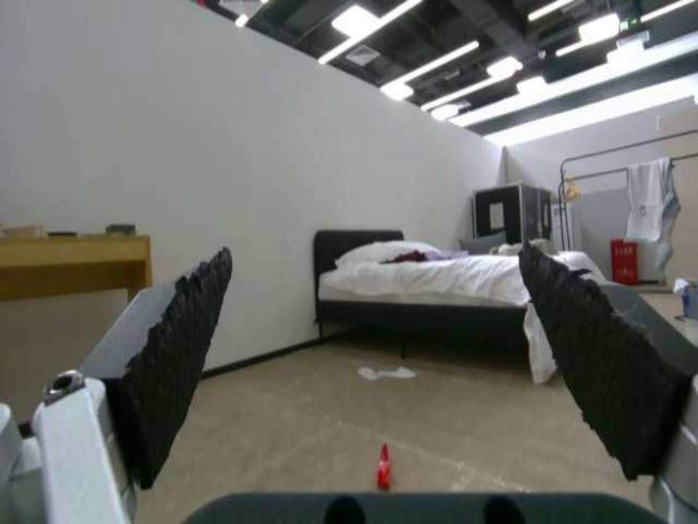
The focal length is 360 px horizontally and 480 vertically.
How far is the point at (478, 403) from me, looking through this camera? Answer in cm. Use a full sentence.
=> In this image, the depth of the point at (478, 403) is roughly 181 centimetres.
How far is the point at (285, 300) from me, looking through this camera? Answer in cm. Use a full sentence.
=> In this image, the depth of the point at (285, 300) is roughly 311 centimetres.
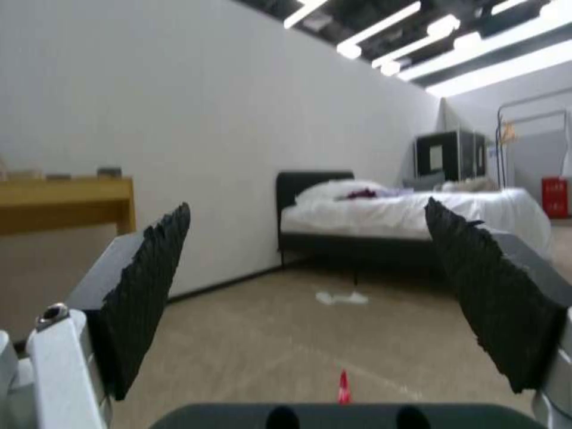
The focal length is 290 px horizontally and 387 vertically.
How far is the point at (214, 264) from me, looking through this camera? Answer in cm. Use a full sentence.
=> In this image, the depth of the point at (214, 264) is roughly 267 centimetres.
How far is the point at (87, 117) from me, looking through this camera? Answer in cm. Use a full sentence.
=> In this image, the depth of the point at (87, 117) is roughly 206 centimetres.
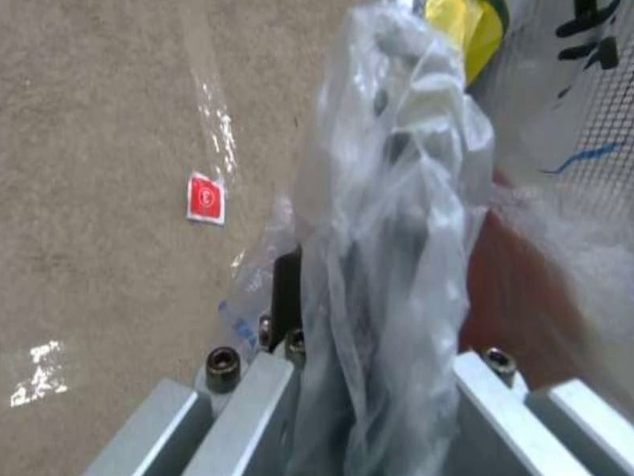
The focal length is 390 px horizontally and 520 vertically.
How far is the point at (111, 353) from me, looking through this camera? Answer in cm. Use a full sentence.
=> In this image, the depth of the point at (111, 353) is roughly 40 centimetres.
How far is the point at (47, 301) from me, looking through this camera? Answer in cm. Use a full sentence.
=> In this image, the depth of the point at (47, 301) is roughly 40 centimetres.
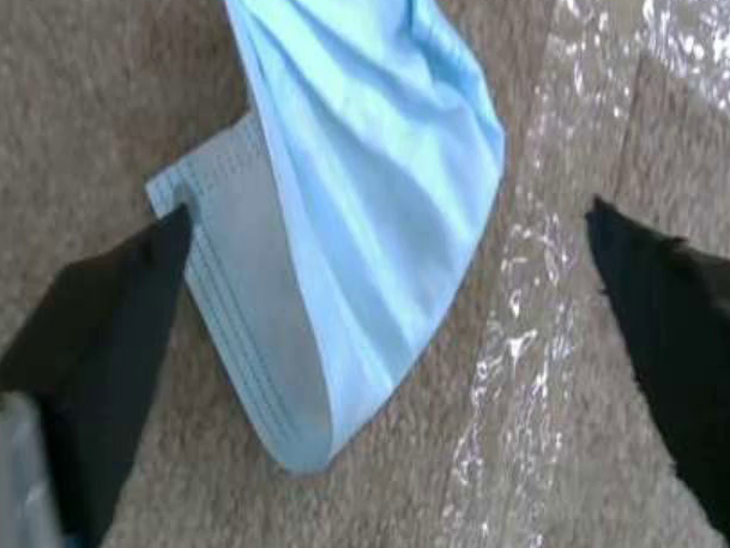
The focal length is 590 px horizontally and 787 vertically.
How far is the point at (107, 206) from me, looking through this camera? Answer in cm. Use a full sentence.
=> In this image, the depth of the point at (107, 206) is roughly 13 centimetres.
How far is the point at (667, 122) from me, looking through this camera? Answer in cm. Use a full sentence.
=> In this image, the depth of the point at (667, 122) is roughly 20 centimetres.
